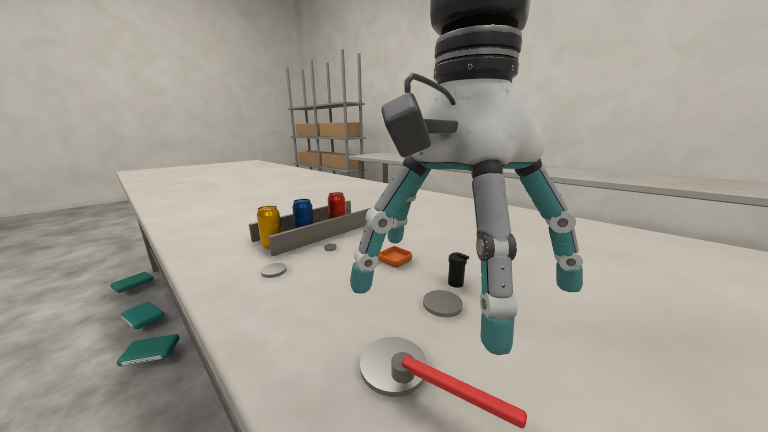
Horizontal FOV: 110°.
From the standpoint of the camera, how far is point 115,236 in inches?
122.74

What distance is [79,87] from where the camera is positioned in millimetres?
4089

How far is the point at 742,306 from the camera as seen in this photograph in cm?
48.4

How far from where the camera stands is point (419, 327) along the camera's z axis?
43.9cm

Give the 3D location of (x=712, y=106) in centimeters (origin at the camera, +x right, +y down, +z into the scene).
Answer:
(283.8, -94.6, 235.2)

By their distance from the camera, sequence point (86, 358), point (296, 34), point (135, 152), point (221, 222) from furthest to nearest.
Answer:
point (296, 34)
point (135, 152)
point (86, 358)
point (221, 222)

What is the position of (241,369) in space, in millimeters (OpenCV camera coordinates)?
(-191, 206, 365)

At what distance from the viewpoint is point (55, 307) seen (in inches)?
73.69

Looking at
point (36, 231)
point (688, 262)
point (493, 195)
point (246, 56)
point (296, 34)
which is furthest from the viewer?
point (296, 34)

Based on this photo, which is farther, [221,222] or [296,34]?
[296,34]

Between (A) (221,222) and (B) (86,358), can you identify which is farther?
(B) (86,358)

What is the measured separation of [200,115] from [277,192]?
16.981 feet

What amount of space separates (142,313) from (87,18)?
511.4 cm

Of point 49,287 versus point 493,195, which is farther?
point 49,287

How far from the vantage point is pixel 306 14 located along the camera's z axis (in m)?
5.911

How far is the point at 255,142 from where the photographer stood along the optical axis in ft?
19.765

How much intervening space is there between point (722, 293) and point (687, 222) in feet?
10.096

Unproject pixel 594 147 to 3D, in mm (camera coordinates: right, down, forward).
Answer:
(2300, -749, 2974)

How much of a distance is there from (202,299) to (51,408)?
146.9cm

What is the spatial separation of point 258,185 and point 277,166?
85.4 cm

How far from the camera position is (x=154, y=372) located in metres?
1.364

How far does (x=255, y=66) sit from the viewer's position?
224.78 inches

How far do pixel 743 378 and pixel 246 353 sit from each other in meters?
0.656
